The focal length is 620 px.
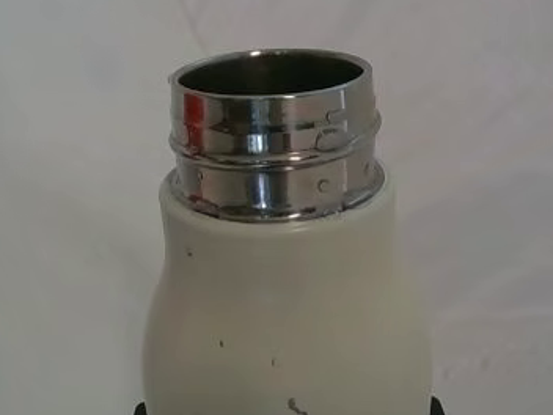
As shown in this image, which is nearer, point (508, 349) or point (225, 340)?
point (225, 340)

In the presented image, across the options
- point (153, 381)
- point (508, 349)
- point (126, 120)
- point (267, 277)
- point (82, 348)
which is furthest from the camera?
point (508, 349)

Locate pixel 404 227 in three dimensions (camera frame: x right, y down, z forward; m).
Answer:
(0.098, 0.015, 0.478)

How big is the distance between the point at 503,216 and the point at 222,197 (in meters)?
0.369

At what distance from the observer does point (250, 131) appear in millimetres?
112

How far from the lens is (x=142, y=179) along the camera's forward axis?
1.263 ft

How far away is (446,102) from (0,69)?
0.994 ft

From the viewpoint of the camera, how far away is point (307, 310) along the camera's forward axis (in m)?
0.119

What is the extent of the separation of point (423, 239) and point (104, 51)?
26.8cm

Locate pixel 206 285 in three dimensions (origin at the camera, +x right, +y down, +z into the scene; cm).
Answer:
(-1.4, 1.5, 12.1)

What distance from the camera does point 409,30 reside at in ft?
1.540

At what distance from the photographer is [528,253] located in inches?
17.15

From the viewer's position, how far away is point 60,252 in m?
0.298

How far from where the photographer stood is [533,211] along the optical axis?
43.3 cm

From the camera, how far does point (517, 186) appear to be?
0.438 m

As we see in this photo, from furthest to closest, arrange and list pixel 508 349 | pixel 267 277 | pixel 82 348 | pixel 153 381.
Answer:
pixel 508 349
pixel 82 348
pixel 153 381
pixel 267 277

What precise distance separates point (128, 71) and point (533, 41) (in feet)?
0.928

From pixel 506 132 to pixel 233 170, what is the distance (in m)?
0.371

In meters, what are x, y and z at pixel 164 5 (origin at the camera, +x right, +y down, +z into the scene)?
(-0.098, -0.176, 0.540)

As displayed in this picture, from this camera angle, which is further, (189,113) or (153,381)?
(153,381)

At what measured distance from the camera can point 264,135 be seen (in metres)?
0.112

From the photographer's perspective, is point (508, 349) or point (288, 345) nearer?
point (288, 345)

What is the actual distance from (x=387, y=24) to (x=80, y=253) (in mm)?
297
